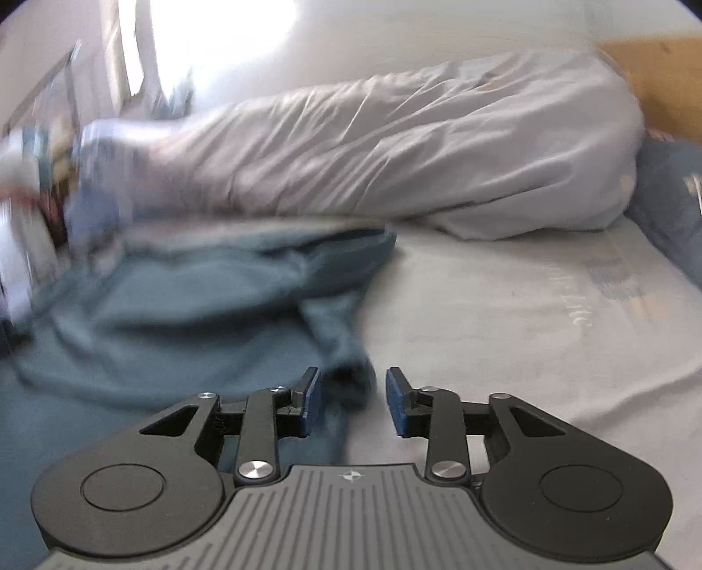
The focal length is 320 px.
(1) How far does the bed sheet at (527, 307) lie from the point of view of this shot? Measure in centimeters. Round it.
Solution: Roughly 25 cm.
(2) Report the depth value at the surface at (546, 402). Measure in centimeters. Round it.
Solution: Approximately 16 cm.
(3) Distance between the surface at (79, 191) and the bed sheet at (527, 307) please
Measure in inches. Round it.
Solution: approx 54 in
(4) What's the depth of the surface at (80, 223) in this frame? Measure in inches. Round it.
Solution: The camera is 35 in from the surface at (80, 223).
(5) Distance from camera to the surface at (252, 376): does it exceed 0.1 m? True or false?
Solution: true
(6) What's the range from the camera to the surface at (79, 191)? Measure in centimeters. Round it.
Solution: About 87 cm.
